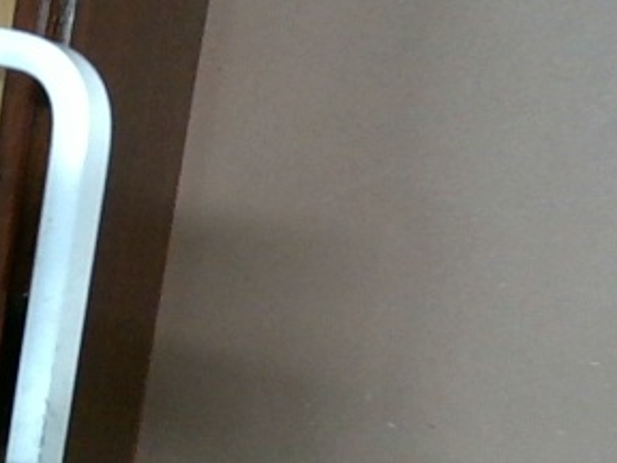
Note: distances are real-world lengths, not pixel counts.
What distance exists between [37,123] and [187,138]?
0.409 ft

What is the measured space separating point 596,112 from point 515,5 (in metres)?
0.045

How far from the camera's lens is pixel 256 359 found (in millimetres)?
312

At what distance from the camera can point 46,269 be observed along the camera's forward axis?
0.543 feet

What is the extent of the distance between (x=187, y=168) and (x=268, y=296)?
5.7 cm

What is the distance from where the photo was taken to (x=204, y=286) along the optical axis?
31.4cm

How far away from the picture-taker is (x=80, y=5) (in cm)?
20.3

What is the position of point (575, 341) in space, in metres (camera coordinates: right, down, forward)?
(0.088, 0.036, 0.290)

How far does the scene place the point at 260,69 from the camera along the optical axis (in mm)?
305

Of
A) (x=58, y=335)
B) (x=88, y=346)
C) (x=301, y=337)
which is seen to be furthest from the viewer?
(x=301, y=337)

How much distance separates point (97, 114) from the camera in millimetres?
165

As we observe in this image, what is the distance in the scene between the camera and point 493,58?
29.0cm

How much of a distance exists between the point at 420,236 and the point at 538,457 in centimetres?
8.4

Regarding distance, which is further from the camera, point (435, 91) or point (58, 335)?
point (435, 91)

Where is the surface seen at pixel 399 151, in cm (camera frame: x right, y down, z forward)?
(3.1, -2.9, 29.8)

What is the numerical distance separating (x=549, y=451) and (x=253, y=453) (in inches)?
4.08

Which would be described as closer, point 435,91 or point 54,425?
point 54,425

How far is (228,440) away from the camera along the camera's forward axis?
1.038ft

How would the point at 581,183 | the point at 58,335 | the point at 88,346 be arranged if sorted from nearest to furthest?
the point at 58,335 → the point at 88,346 → the point at 581,183

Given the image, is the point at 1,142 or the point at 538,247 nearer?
the point at 1,142

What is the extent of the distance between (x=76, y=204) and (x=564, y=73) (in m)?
0.185

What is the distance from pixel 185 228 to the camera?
0.314m

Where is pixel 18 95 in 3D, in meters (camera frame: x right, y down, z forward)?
(-0.066, -0.031, 0.182)
